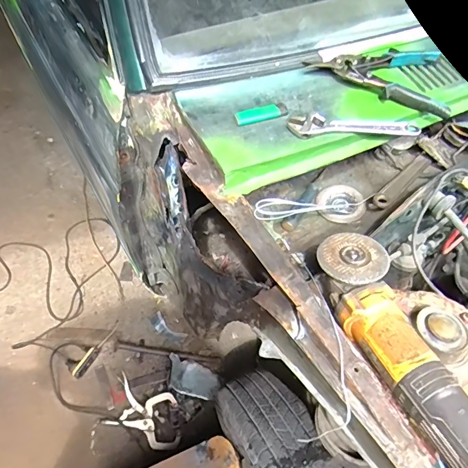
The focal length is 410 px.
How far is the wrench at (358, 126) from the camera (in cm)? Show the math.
Edge pixels: (287, 127), (413, 124)
Actual size across the line of sight ≈ 19.0 cm
Size in the image = √((413 - 287)² + (127 - 124)²) = 126 px
Distance = focal length × actual size / size in the image = 410 × 19.0 / 126 = 61.8 cm
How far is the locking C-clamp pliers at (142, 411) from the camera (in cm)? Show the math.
Edge pixels: (105, 419), (173, 449)
Actual size across the line of sight ≈ 23.6 cm
Size in the image = √((173 - 105)² + (449 - 419)²) = 74 px
Distance = focal length × actual size / size in the image = 410 × 23.6 / 74 = 130.8 cm
